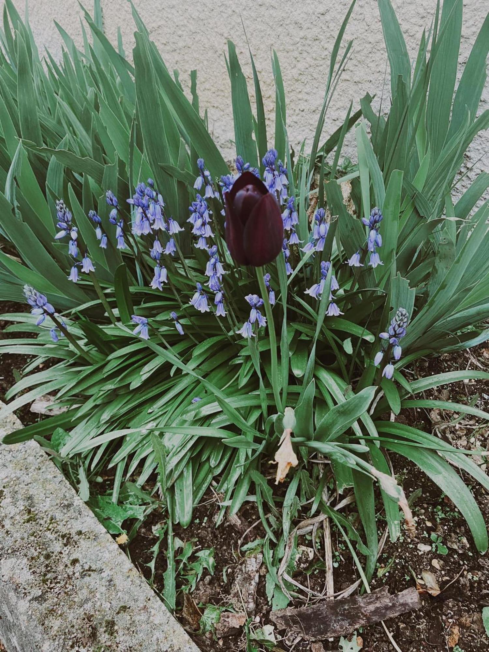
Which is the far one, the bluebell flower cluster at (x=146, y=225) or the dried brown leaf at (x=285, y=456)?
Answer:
The bluebell flower cluster.
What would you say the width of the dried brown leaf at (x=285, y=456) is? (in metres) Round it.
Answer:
0.02 m.
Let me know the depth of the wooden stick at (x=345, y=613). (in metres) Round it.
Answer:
0.61 m.
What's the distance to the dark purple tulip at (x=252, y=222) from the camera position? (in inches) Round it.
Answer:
16 in.
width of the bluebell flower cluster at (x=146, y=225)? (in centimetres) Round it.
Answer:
6 cm.
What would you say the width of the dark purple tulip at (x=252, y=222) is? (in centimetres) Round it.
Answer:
4 cm.
